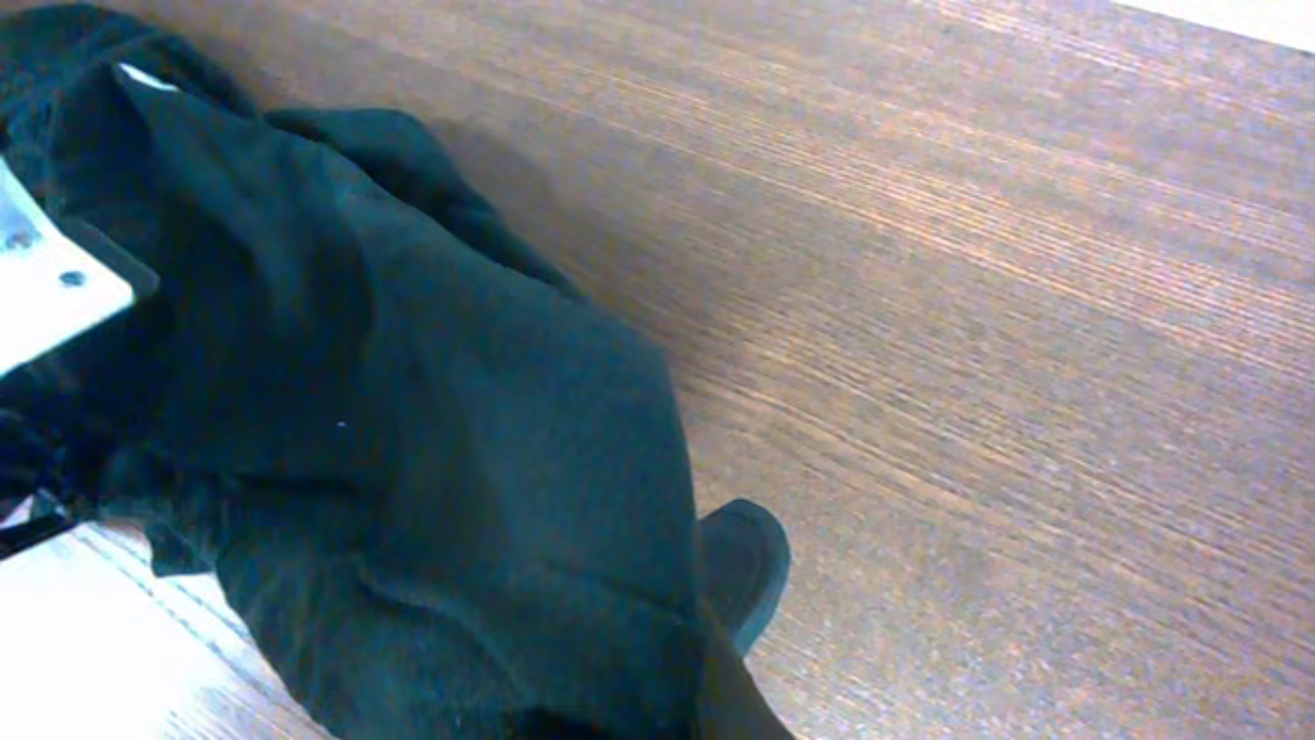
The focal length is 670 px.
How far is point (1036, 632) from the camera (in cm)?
22.4
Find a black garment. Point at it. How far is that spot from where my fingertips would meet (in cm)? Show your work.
Where the fingertips would meet: pixel (650, 612), depth ≈ 9.5 cm
Black garment: pixel (366, 362), depth ≈ 25.5 cm
Forward = object depth − fingertip depth = 25.5 − 9.5 = 16.0 cm
Right of the fingertips ≈ -10.9 cm
Down from the fingertips ≈ -3.7 cm
Straight-line distance = √(forward² + right² + down²) = √(16.0² + (-10.9)² + (-3.7)²) = 19.7 cm
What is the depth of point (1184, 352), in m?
0.247
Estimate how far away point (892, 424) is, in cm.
25.1
